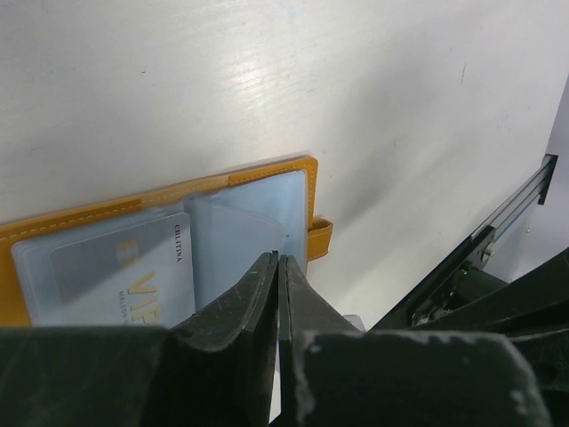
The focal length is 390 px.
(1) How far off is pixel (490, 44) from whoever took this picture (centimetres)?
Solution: approximately 31.9 cm
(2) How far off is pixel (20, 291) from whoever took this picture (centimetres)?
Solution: approximately 13.9 cm
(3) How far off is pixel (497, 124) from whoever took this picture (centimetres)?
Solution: approximately 39.6 cm
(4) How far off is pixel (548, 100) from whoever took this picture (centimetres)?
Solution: approximately 48.2 cm
